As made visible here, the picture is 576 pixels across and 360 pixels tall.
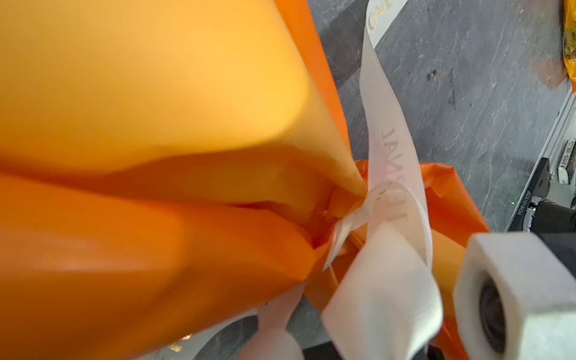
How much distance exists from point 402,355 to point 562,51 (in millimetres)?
580

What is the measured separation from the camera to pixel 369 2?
196 mm

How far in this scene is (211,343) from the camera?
188 millimetres

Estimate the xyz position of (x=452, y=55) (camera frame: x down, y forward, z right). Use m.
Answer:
(-0.092, 0.261, 0.130)

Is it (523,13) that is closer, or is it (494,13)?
(494,13)

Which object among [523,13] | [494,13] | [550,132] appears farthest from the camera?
[550,132]

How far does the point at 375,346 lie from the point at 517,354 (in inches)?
1.23

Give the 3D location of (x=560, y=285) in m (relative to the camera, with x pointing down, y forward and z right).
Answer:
(0.024, 0.074, 0.063)

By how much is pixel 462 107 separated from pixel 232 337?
0.24 metres

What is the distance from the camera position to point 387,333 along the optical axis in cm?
8.4

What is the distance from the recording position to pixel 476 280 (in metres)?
0.09

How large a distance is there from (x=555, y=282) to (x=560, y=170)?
0.62 meters

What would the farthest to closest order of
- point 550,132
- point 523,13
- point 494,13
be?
point 550,132 → point 523,13 → point 494,13

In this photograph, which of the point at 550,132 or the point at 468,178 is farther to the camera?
the point at 550,132

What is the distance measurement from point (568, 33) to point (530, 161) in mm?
184

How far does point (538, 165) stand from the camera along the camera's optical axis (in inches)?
18.79

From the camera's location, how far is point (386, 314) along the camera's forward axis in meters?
0.09

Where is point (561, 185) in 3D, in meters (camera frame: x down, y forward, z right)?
(0.014, 0.574, 0.502)

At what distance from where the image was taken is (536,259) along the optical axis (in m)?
0.08

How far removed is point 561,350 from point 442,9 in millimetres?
234

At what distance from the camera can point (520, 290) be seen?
0.247 ft

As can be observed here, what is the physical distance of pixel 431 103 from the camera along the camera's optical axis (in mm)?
257
